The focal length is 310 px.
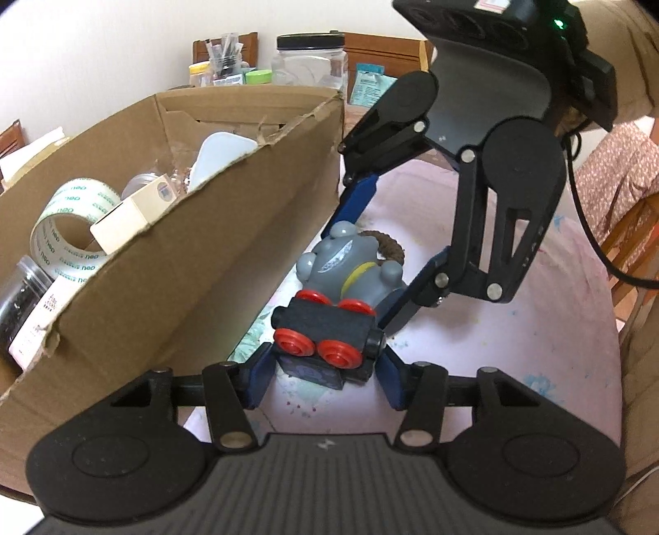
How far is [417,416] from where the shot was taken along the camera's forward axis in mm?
70

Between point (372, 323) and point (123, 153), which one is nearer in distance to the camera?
point (372, 323)

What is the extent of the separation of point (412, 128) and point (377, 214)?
110mm

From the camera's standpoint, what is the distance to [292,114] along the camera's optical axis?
225mm

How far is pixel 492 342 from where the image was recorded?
0.581 ft

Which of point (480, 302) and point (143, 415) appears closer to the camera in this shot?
point (143, 415)

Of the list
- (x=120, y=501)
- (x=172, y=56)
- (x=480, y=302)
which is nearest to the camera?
(x=120, y=501)

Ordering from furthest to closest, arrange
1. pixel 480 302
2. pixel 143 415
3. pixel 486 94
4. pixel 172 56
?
pixel 172 56 > pixel 480 302 > pixel 486 94 > pixel 143 415

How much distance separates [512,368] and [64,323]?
0.726 feet

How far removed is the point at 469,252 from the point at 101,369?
154mm

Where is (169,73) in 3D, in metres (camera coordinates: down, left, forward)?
(-0.945, 0.730, 1.055)

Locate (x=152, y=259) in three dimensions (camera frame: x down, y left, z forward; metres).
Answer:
(-0.006, 0.057, 0.089)

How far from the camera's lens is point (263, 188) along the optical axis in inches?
5.53

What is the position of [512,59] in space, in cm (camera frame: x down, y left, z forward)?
(-9.2, -7.9, 8.7)

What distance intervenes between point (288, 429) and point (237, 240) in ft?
0.322

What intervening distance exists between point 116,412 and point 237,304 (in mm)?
101

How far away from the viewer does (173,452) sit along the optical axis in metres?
0.049

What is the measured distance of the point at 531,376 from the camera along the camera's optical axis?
0.517ft

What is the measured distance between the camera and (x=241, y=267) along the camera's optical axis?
148mm

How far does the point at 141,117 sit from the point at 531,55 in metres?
0.334

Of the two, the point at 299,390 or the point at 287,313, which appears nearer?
the point at 287,313

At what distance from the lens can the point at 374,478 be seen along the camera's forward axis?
46mm

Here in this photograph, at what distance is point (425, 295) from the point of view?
14.5cm
